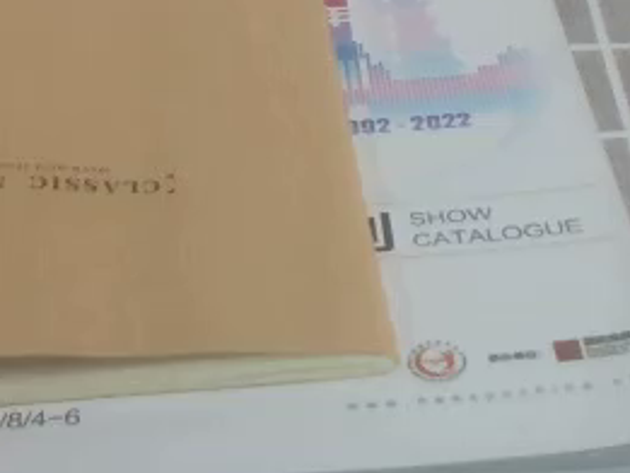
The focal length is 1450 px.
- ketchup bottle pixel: not found
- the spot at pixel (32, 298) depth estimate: 28.5 cm
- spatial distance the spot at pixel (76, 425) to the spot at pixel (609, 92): 17.3 cm
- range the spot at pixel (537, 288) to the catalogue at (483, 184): 3.6 cm
